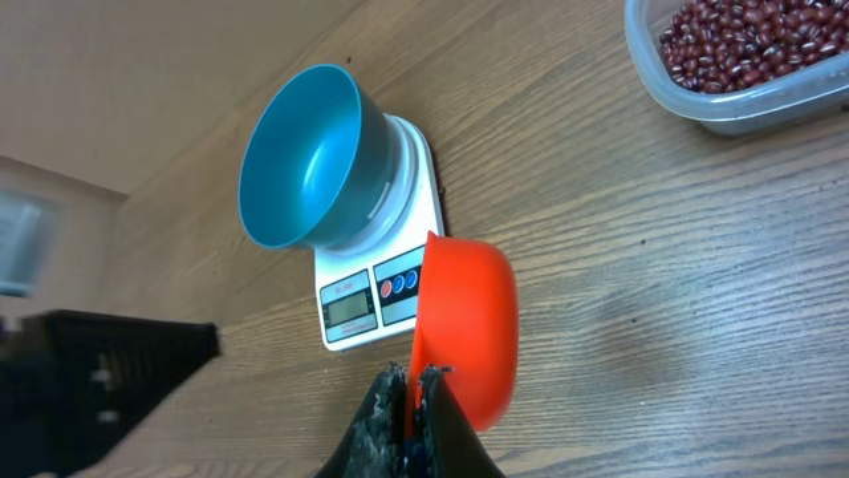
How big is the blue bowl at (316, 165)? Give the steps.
Real size ≈ 16.1 cm
Edges: (315, 65), (315, 246)
Size in the image = 246 - 65 = 181 px
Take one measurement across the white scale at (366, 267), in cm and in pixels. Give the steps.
Real size ≈ 21.4 cm
Edges: (345, 348), (415, 128)
Size in the image = √((415 - 345)² + (348 - 128)²) = 231 px
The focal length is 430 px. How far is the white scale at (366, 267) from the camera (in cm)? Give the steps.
Depth = focal length · real size / size in the image = 430 · 21.4 / 231 = 39.8 cm
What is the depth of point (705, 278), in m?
0.253
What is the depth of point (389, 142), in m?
0.362
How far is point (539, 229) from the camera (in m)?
0.326
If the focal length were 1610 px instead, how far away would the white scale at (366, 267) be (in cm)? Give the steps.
Depth = focal length · real size / size in the image = 1610 · 21.4 / 231 = 149.2 cm
